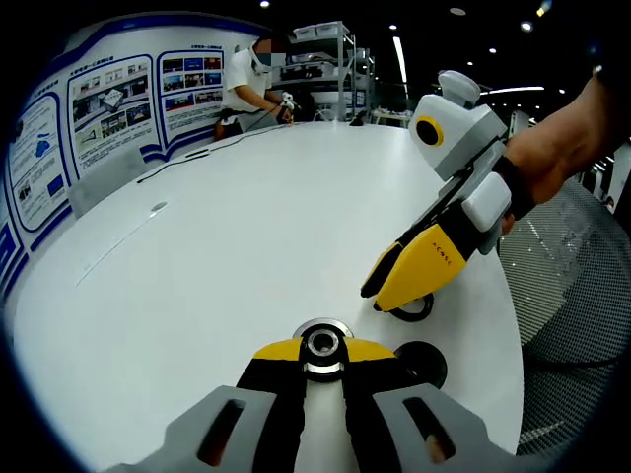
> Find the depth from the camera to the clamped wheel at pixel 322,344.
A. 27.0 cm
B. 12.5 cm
B.
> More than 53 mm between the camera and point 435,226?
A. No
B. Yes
B.
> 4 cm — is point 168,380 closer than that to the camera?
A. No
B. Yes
A.
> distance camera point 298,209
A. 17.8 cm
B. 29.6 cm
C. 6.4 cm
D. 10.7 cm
B.
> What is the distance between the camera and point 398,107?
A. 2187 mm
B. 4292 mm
B.
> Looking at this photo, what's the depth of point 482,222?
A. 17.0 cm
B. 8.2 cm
B.
